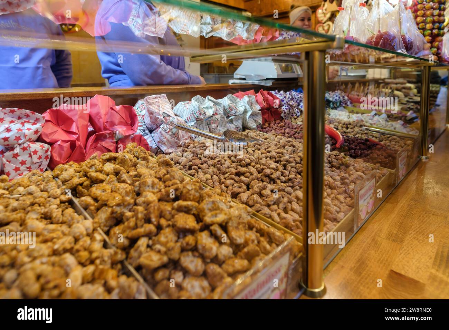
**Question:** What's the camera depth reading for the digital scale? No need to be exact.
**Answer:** That's 164 centimetres.

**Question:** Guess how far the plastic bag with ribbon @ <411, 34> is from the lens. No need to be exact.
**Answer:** Looks like 130 centimetres.

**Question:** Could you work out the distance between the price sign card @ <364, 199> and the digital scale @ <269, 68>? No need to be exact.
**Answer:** Roughly 97 centimetres in a straight line.

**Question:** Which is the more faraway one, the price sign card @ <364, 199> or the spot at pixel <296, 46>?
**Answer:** The price sign card @ <364, 199> is more distant.

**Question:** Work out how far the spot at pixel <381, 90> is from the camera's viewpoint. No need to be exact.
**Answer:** It's about 178 centimetres away.

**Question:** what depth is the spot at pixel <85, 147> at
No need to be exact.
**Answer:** About 95 centimetres from the camera.

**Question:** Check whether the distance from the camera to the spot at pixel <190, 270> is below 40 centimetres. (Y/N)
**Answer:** N

